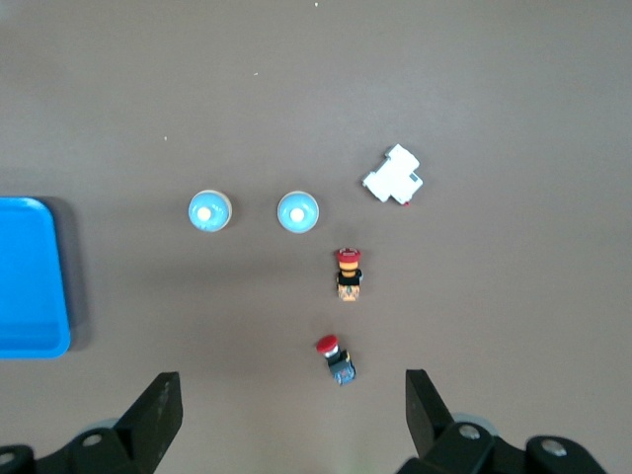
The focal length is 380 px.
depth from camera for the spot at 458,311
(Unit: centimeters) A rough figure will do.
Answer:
I'd estimate 63 cm.
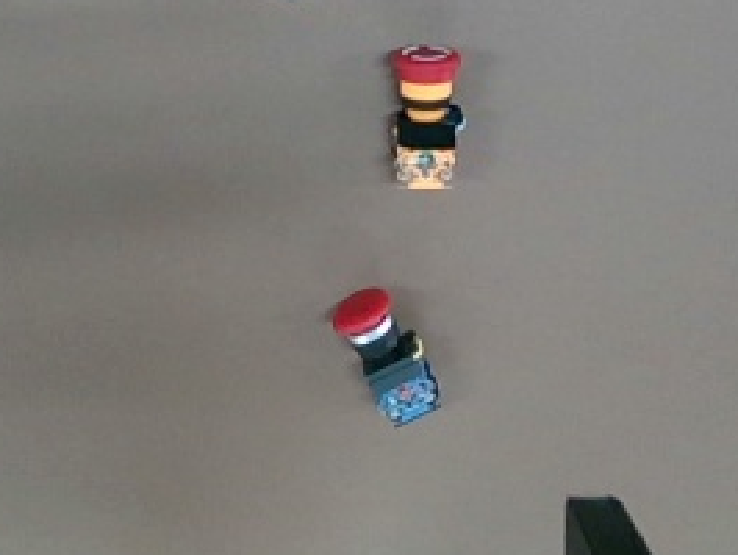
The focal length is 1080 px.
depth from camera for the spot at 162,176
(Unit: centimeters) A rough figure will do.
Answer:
I'd estimate 63 cm.
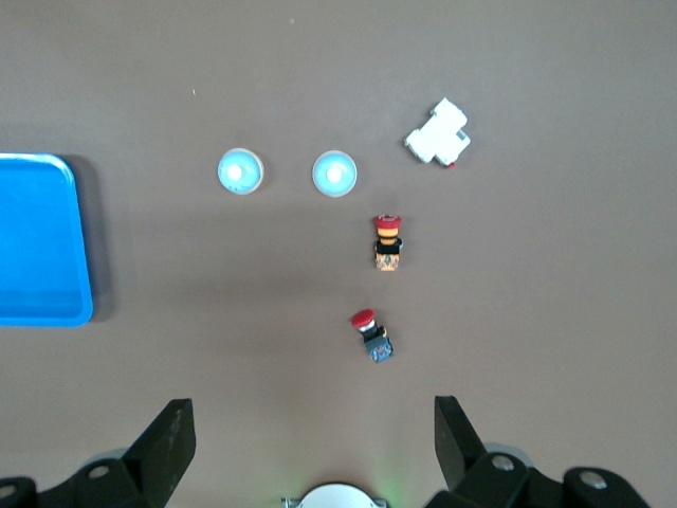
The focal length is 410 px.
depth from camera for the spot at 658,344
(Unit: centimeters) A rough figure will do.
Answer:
I'd estimate 65 cm.
